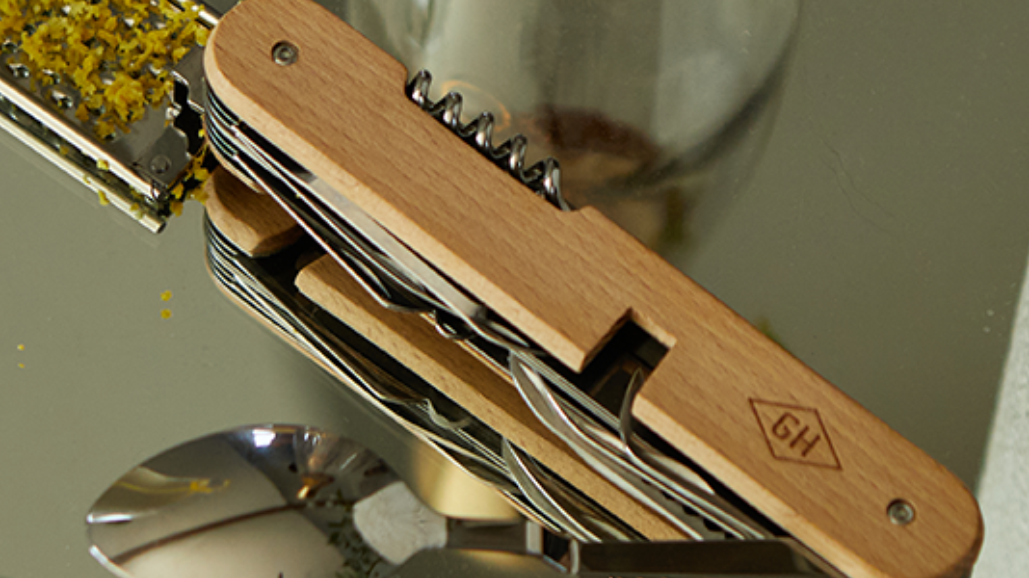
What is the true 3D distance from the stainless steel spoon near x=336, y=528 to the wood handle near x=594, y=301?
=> ~0.046 m
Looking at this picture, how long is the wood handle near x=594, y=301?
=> ~0.110 m
